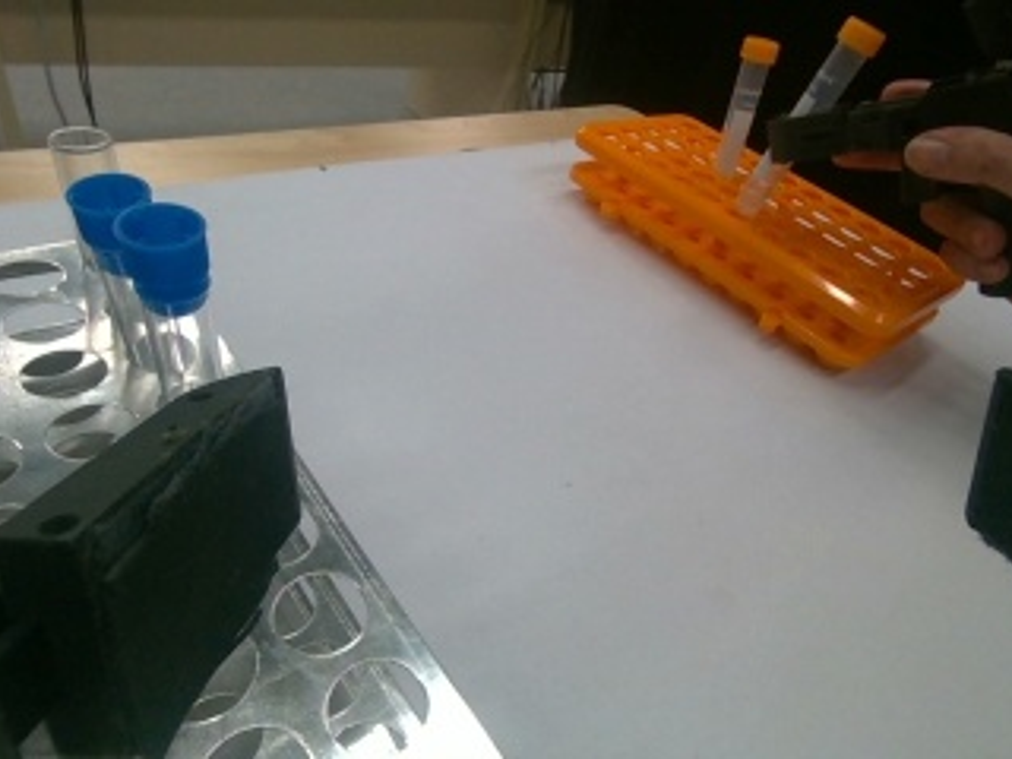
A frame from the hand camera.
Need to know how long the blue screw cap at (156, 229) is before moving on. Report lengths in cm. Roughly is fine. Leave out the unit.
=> 2
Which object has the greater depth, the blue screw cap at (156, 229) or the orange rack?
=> orange rack
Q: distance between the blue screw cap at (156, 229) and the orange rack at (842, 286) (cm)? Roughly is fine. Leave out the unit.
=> 33
